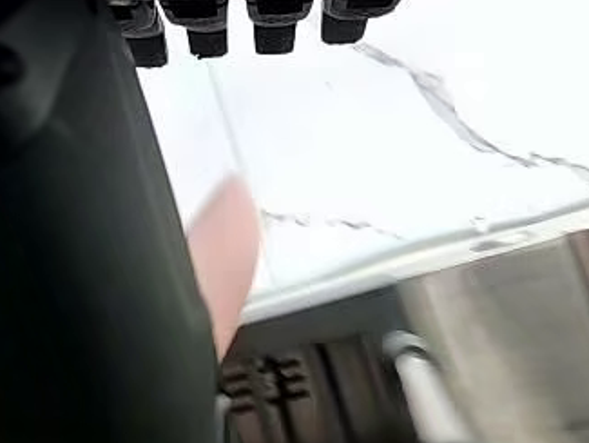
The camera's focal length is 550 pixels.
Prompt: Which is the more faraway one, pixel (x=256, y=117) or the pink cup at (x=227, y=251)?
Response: pixel (x=256, y=117)

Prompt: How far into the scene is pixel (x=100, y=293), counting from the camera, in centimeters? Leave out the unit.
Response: 5.6

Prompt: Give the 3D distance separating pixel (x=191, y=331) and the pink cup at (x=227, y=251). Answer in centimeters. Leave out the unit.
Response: 8.8

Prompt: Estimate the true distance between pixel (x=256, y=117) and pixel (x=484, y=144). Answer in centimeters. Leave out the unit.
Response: 16.2

